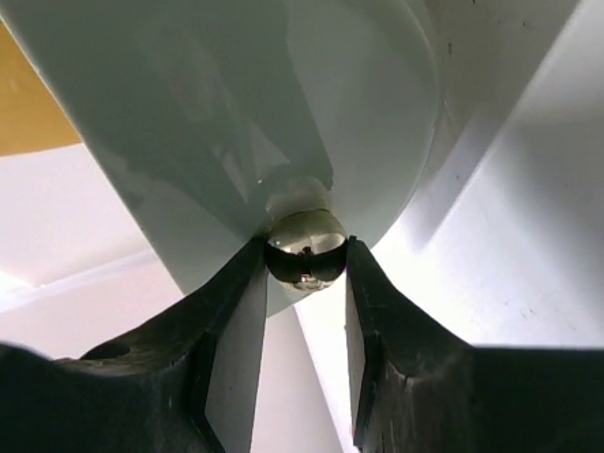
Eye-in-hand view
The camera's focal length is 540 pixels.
<question>Tell me how far into the scene pixel <53, 138> sits, measured from the camera. No need to be exact.</question>
<answer>11 inches</answer>
<question>I want to know how far pixel <78, 111> is from the camera. No need to be exact.</question>
<answer>3 inches</answer>
<question>Compared with pixel <318, 160>, is pixel <453, 72> closer to the camera? Reply YES or NO.</question>
<answer>NO</answer>
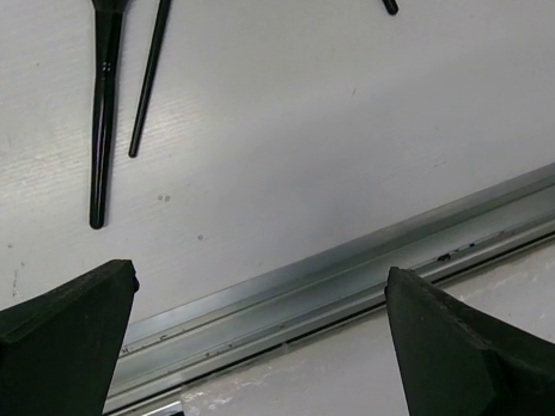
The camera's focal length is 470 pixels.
<question>Tell me how far into the scene pixel <491, 114> sits, measured from the camera. No need to be exact.</question>
<answer>15 inches</answer>
<question>I want to know how far pixel <37, 132> is from the camera. No need to be exact.</question>
<answer>13 inches</answer>
<question>Compared with pixel <446, 234>, is pixel <300, 34> closer to the camera? Reply YES or NO.</question>
<answer>YES</answer>
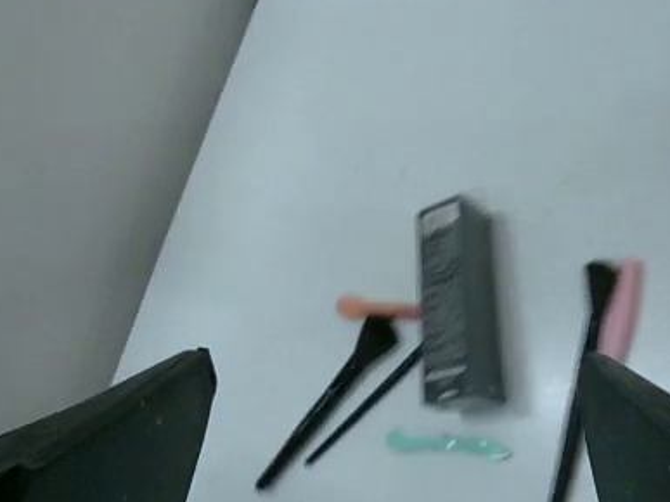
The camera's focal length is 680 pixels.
<question>Tell me how far into the scene pixel <73, 193> sits, measured from the camera. No need to be exact.</question>
<answer>34 inches</answer>
<question>I want to know how far pixel <374, 68> is from the camera. No need to be exact.</question>
<answer>26 inches</answer>
<question>Compared with pixel <508, 331>, is pixel <321, 431> closer to the camera? Reply YES or NO.</question>
<answer>NO</answer>
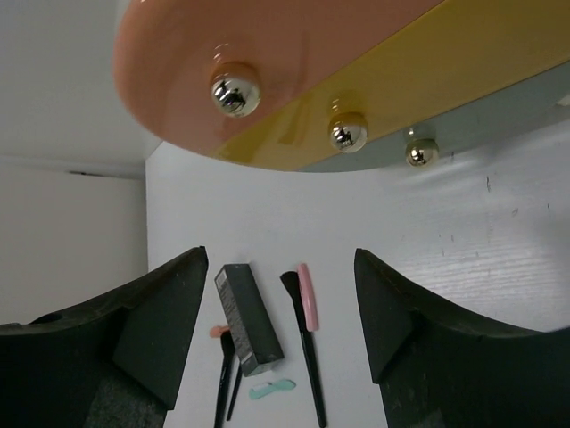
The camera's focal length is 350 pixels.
<question>Tell me how far into the scene pixel <164, 204> sits, measured from the camera. No need to be exact.</question>
<answer>33 inches</answer>
<question>I want to know how far pixel <81, 284> is from the camera. No need to be exact.</question>
<answer>34 inches</answer>
<question>Compared with pixel <489, 176>, is pixel <309, 383> closer to the camera? Reply YES or NO.</question>
<answer>NO</answer>
